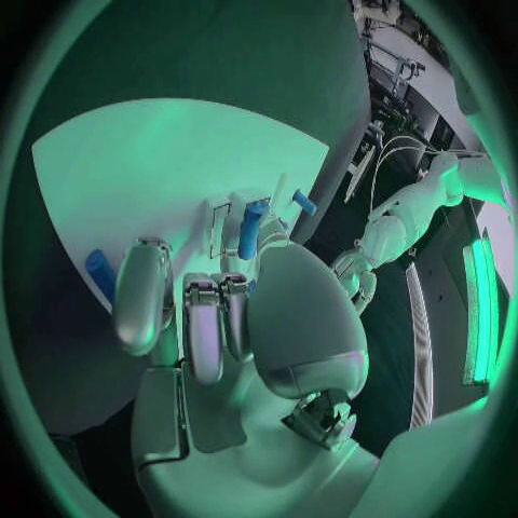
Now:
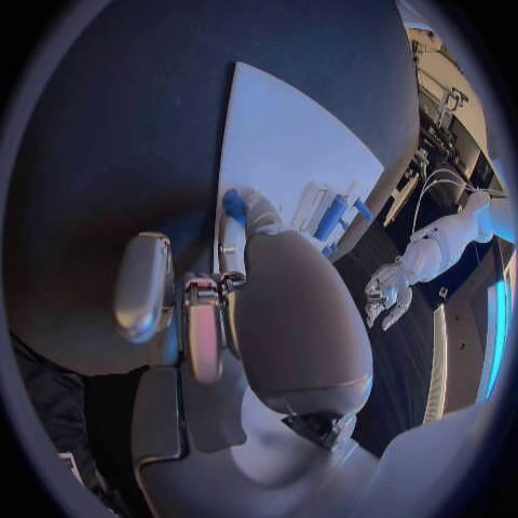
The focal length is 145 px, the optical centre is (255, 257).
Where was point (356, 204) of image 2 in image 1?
[296, 198]
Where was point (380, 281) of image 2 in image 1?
[339, 272]
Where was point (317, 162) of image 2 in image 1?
[204, 173]
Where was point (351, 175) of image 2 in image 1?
[277, 167]
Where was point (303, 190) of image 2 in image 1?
[197, 214]
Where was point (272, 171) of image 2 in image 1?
[131, 218]
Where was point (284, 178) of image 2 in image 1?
[155, 216]
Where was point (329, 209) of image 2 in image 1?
[244, 223]
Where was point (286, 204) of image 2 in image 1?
[177, 239]
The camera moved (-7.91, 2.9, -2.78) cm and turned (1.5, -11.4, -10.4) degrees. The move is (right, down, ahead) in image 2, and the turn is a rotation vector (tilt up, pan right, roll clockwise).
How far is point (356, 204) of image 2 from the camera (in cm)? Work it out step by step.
Match in image 1: (296, 198)
Lens distortion: too large to triangulate
Depth ≈ 24.8 cm
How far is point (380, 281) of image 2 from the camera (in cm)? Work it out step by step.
Match in image 1: (339, 272)
Lens distortion: too large to triangulate
Depth ≈ 31.5 cm
